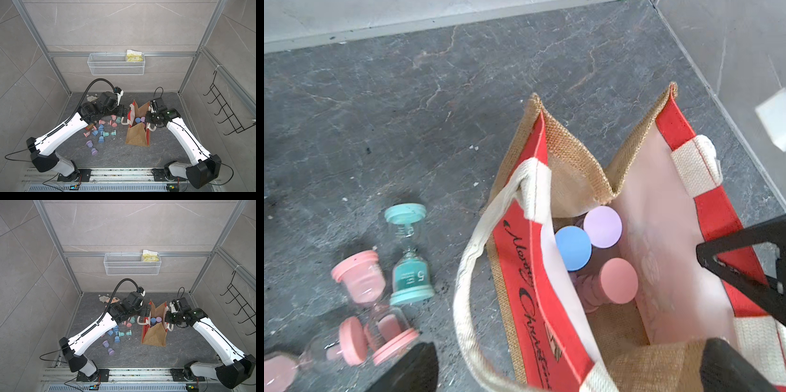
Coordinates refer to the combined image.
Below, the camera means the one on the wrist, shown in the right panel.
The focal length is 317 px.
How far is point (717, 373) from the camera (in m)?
0.084
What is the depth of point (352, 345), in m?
0.305
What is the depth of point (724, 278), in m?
0.228
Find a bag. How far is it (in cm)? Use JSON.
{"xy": [667, 215], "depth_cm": 28.6}
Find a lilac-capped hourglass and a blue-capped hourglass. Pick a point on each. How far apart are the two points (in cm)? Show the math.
Lilac-capped hourglass: at (602, 227), depth: about 33.6 cm
Blue-capped hourglass: at (572, 247), depth: about 31.9 cm
Offset across the image: about 3.6 cm
Depth offset = 33.6 - 31.9 = 1.7 cm
Total distance = sqrt(offset across the image^2 + depth offset^2) = sqrt(3.6^2 + 1.7^2) = 4.0 cm
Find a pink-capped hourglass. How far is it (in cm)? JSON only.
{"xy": [618, 280], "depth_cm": 33.3}
